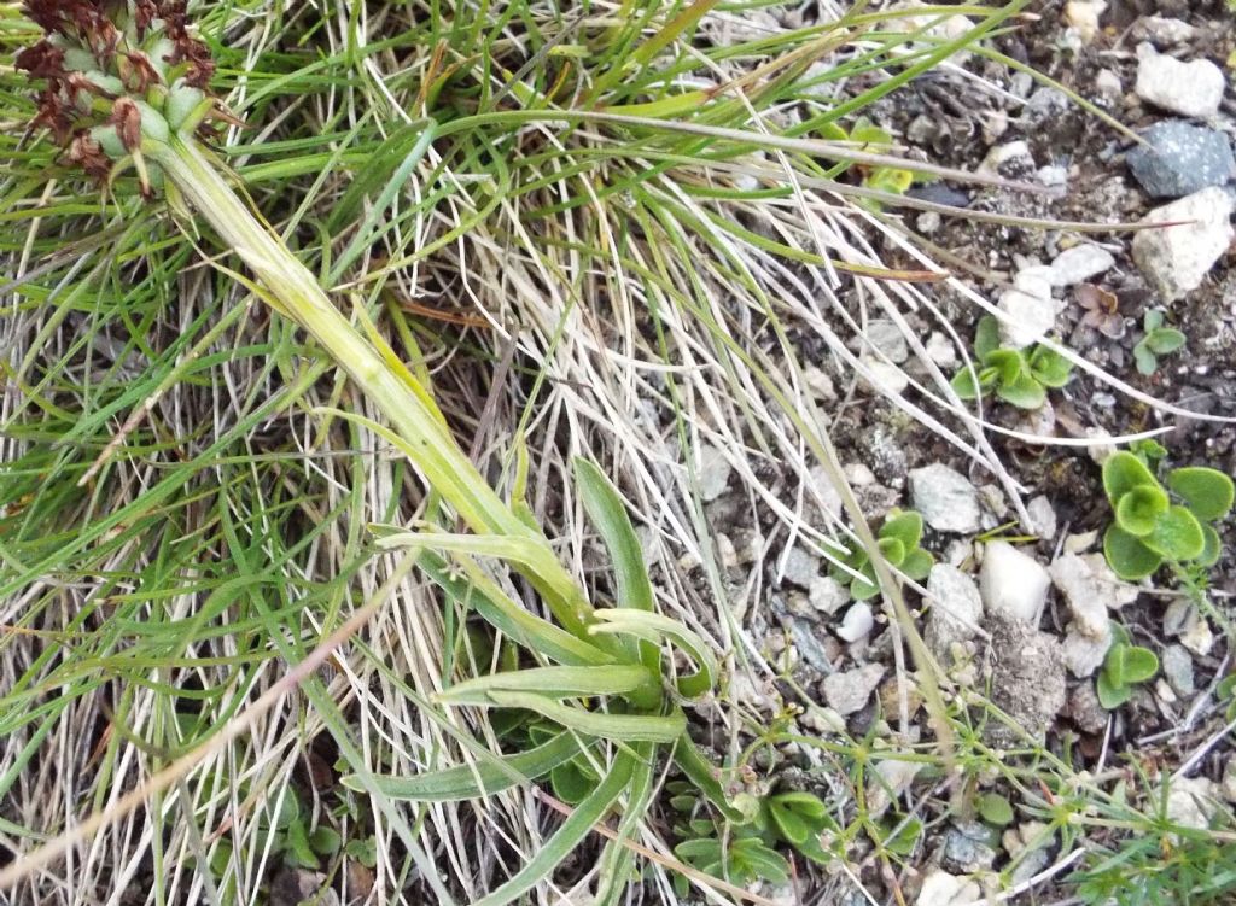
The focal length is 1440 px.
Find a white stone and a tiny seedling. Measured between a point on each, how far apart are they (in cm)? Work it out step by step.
White stone: pixel (950, 609), depth: about 18.2 cm
Tiny seedling: pixel (751, 837), depth: about 17.3 cm
Offset across the image: about 3.7 cm
Depth offset = 18.2 - 17.3 = 0.9 cm
Distance = sqrt(offset across the image^2 + depth offset^2) = sqrt(3.7^2 + 0.9^2) = 3.8 cm
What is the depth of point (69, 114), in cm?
13.5
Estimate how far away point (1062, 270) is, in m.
0.193
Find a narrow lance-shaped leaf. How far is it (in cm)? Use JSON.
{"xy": [478, 772], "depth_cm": 15.8}
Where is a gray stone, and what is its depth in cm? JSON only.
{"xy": [1024, 677], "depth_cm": 17.9}
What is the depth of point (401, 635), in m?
0.176
